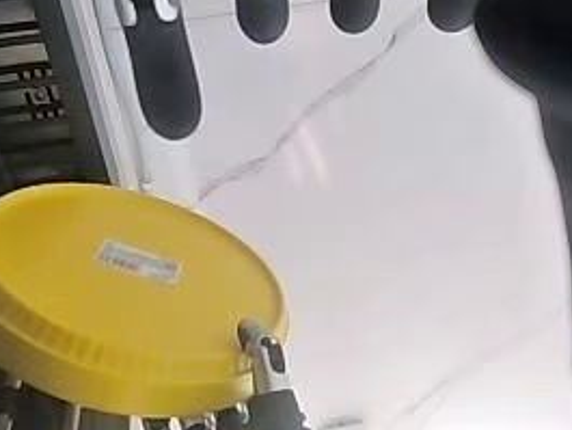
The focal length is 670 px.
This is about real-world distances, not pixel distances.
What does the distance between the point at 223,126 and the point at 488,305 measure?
17.59 inches

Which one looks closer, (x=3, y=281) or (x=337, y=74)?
(x=3, y=281)

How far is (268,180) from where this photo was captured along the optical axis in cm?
74.2

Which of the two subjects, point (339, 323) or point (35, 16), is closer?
point (35, 16)

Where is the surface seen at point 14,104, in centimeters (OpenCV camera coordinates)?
(-19.1, -7.9, 49.0)

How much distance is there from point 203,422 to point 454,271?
21.99 inches

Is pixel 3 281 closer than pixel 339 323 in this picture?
Yes

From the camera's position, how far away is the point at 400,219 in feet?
2.62

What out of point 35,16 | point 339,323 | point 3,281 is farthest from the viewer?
point 339,323

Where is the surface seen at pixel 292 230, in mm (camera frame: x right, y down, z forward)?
(6, 17, 782)

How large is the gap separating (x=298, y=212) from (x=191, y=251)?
341 mm

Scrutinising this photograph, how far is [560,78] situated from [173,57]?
10.9 cm

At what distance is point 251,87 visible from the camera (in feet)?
2.24

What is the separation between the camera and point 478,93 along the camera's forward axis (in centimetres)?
72.8

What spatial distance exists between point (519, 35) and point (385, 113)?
0.67m

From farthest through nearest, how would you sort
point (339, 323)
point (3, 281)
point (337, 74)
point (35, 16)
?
point (339, 323) > point (337, 74) > point (35, 16) > point (3, 281)

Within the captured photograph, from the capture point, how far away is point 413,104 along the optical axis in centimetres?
72.3

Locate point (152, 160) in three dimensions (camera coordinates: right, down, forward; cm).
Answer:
(-13.9, -5.7, 70.8)

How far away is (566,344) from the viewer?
963 millimetres

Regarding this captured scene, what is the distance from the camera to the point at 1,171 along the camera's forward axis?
50.8cm

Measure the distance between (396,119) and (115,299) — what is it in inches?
17.28

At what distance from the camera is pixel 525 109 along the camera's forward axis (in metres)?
0.75

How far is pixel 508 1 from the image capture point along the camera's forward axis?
6.4 centimetres
